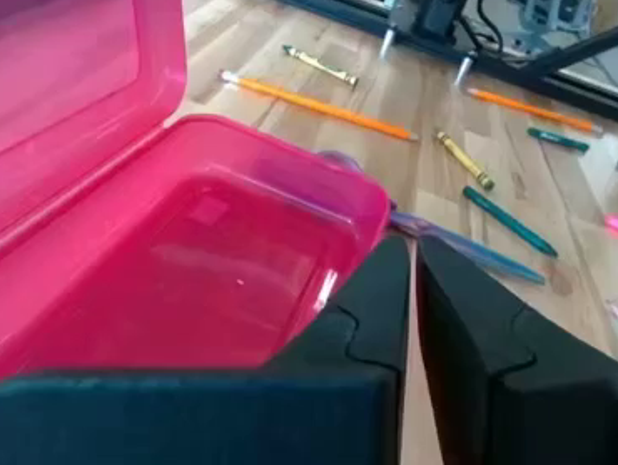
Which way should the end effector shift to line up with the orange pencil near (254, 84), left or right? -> left
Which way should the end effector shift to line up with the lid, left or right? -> left
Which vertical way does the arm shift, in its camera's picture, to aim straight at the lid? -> up
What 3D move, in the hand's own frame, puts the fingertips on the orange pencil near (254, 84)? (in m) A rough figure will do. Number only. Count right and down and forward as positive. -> -0.12, 0.04, 0.40
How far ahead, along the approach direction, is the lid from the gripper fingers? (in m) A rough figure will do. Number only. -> 0.14
